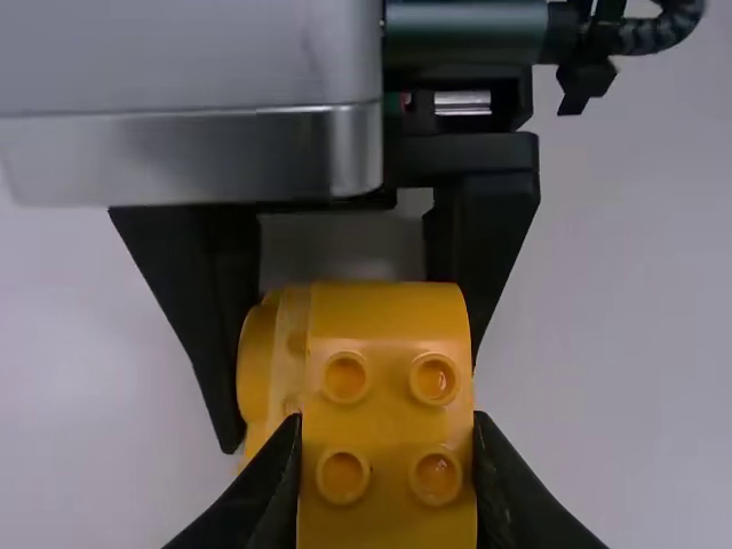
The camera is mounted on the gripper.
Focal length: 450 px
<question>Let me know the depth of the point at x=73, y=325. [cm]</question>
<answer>roughly 15.7 centimeters</answer>
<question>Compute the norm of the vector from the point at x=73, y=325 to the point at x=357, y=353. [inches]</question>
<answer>roughly 5.0 inches</answer>
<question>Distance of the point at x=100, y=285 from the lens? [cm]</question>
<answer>roughly 16.3 centimeters</answer>
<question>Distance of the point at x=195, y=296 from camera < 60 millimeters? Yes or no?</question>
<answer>no</answer>
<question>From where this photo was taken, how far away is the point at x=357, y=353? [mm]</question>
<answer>roughly 86 millimeters</answer>
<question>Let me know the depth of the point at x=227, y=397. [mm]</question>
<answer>roughly 124 millimeters</answer>
